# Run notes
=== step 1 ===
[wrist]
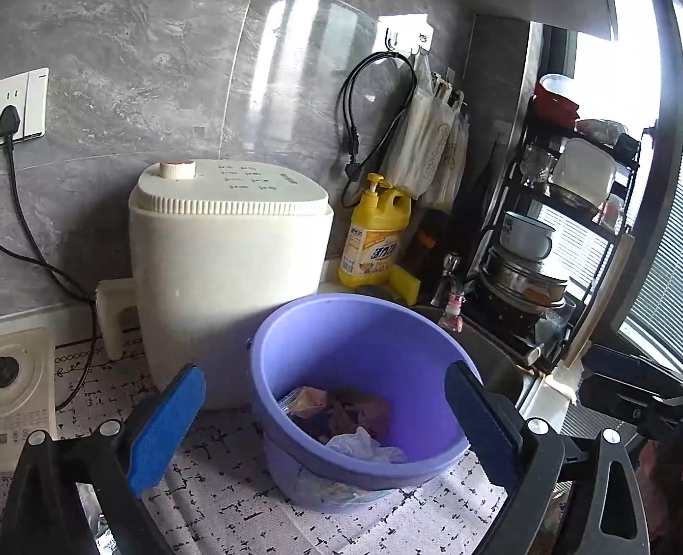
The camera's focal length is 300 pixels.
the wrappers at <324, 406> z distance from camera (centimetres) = 29.0
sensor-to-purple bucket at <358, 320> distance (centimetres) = 31.2
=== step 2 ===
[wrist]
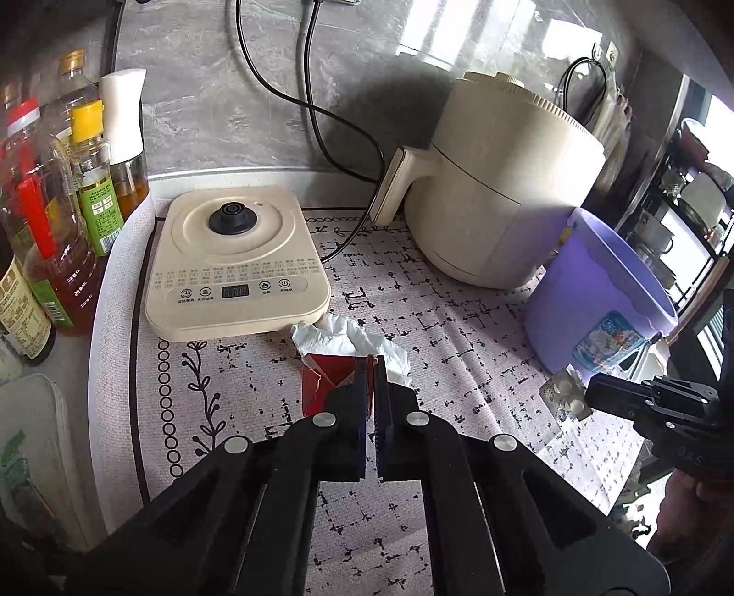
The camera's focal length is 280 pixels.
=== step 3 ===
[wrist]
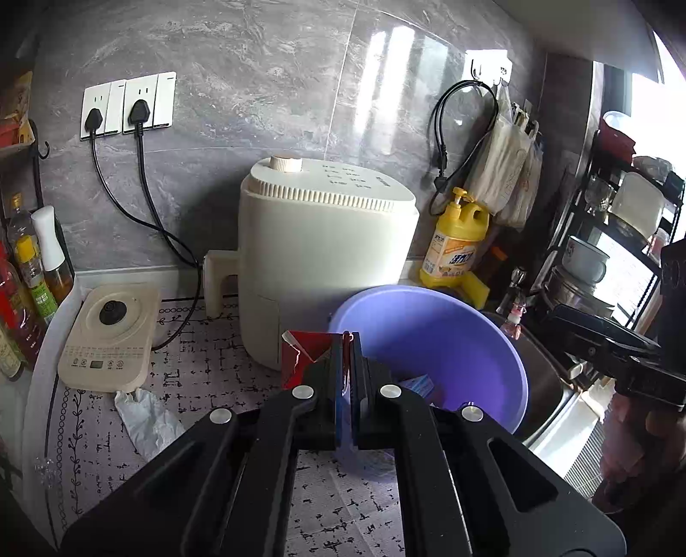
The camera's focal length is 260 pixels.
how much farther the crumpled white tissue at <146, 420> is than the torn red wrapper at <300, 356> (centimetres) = 8.3
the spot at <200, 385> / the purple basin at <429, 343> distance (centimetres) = 30.4
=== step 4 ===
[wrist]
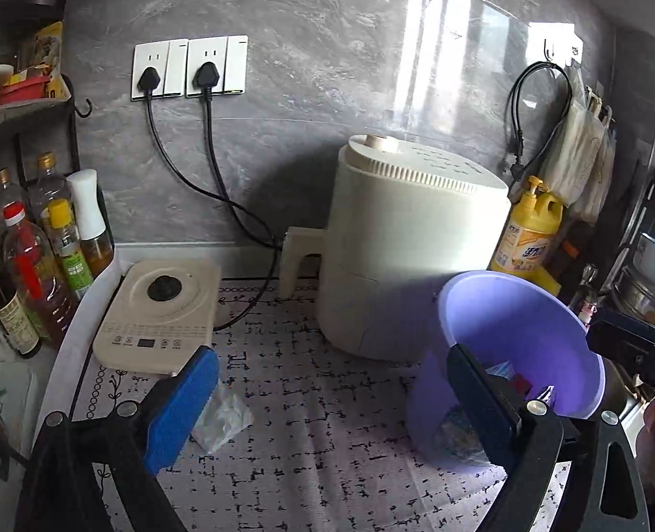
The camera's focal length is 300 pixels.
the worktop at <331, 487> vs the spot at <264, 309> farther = spot at <264, 309>
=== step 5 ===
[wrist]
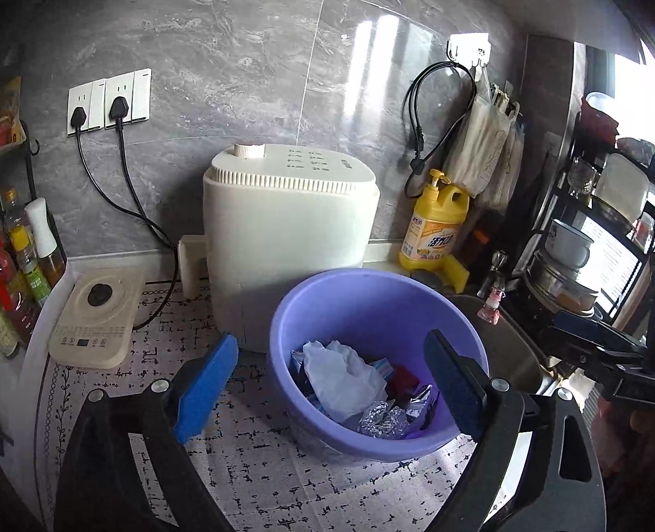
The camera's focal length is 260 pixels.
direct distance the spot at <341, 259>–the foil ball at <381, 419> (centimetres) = 17.1
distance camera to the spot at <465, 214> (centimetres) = 53.7
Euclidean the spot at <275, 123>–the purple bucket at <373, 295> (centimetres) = 31.5
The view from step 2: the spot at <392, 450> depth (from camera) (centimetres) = 6.9
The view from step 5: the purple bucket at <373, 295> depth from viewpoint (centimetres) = 28.4
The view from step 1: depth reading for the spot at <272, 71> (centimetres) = 36.7
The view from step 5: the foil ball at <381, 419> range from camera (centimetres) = 20.6
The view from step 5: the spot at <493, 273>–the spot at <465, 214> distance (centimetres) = 15.6
